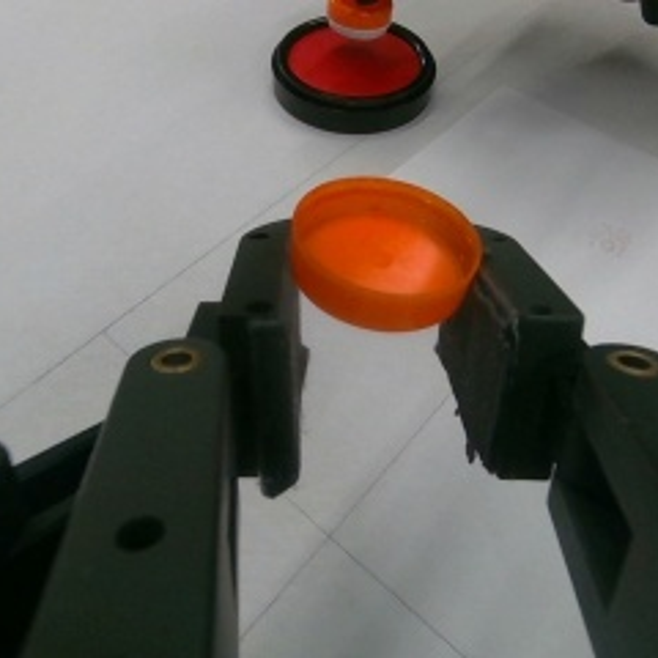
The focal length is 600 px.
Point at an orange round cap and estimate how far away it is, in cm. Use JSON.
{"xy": [385, 253], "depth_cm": 10.5}
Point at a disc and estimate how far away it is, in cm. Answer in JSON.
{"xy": [349, 72], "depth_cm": 24.5}
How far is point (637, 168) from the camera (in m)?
0.236
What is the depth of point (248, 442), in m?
0.087
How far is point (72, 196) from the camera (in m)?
0.215
